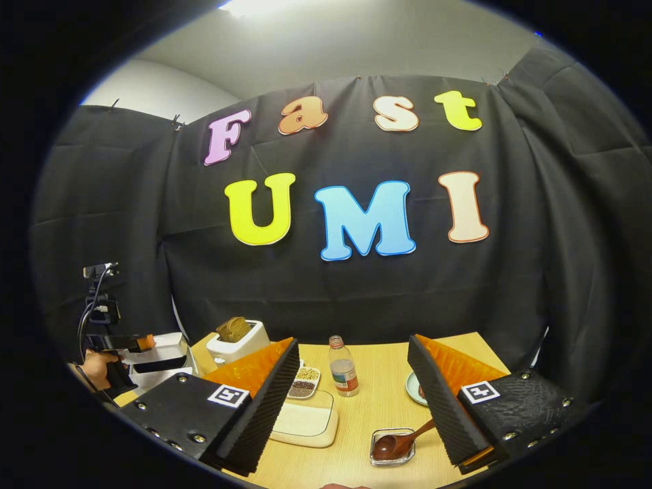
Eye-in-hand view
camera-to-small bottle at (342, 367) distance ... 17.1 in
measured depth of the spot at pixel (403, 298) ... 29.9 in
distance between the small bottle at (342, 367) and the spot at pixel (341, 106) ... 43.4 in
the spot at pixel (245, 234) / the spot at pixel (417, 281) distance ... 28.2 in
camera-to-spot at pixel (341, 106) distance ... 32.1 in
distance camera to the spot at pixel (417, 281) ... 29.4 in
